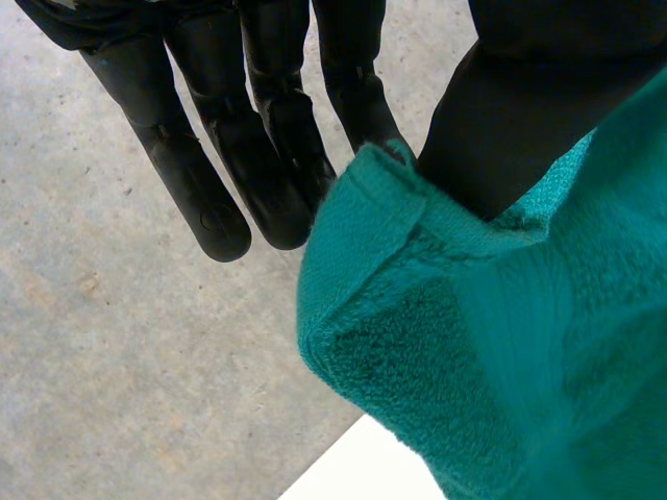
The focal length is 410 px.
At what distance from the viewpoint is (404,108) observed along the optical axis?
0.75m

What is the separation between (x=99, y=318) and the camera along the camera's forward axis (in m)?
0.55

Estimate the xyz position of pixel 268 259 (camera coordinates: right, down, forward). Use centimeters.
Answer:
(-10.3, 1.0, 63.9)

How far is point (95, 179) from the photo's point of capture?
569 millimetres

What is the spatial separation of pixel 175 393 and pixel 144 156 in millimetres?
344

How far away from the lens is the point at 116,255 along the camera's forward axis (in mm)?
568

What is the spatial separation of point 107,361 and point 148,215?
0.688ft

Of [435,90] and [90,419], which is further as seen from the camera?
[435,90]

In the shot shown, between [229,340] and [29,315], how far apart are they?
0.26 meters

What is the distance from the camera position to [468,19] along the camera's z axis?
2.719 feet

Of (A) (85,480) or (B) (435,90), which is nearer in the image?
(A) (85,480)

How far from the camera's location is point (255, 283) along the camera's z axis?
0.63 meters

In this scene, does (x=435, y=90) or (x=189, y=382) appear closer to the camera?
(x=189, y=382)

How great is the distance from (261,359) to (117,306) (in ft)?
0.71

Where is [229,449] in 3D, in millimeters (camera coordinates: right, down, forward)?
(-152, 284, 589)

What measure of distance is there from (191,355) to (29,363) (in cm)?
19.7

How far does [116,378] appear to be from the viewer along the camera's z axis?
1.810ft

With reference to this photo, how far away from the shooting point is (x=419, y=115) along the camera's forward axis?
76.1cm

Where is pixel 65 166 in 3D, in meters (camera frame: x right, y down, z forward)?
(-0.371, -0.121, 0.559)

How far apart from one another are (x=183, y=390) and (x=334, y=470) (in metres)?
0.24

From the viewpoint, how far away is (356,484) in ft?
1.67
